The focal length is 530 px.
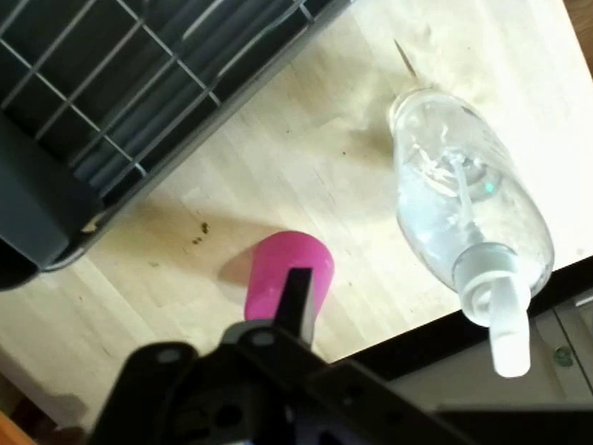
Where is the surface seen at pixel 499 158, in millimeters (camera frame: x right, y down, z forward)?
(122, -39, 308)

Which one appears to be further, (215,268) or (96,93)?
(215,268)

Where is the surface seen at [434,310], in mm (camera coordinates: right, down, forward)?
(135, 86, 501)

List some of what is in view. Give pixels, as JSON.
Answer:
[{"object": "clear pump bottle", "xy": [464, 177]}, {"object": "pink cup", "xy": [282, 259]}]

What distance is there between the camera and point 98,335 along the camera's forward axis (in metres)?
0.567

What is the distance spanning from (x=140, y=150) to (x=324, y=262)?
178 mm

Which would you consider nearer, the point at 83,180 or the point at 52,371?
the point at 83,180

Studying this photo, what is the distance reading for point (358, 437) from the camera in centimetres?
8.0

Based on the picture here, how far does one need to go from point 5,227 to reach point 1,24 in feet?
0.496

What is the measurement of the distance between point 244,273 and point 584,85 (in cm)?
33.6

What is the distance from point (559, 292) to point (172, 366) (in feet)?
3.376

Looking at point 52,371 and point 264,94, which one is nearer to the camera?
point 264,94

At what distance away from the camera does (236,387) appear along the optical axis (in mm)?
113

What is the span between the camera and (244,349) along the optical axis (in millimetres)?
113

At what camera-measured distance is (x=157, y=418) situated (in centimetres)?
9.2

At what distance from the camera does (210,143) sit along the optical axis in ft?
1.502

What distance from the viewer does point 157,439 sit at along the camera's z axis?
0.287 ft

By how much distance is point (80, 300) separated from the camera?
54.9 cm
